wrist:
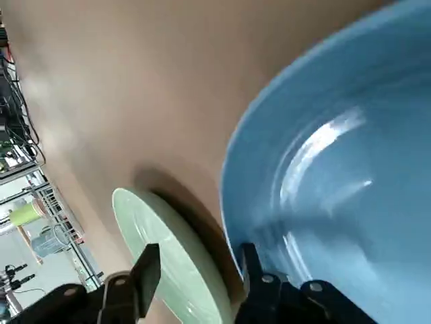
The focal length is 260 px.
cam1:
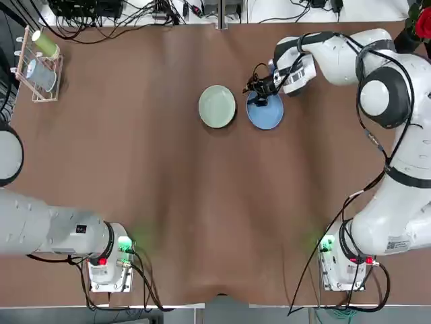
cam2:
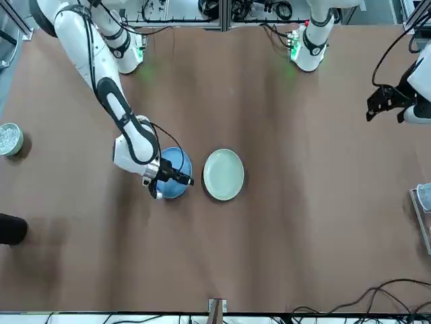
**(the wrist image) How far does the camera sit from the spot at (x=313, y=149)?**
11.2 cm.

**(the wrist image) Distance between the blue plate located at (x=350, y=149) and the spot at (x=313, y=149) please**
1.5 cm.

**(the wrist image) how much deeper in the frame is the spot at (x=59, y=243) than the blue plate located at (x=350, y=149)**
97.6 cm.

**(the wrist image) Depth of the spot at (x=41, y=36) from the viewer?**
34.9 cm.

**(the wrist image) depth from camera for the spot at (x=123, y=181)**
35.4 cm.

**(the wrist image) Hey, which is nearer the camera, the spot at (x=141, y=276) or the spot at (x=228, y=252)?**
The spot at (x=141, y=276).

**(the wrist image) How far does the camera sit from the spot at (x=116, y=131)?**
29.3 cm.

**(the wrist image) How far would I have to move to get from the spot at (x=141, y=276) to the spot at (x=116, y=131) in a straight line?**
21.5 cm.

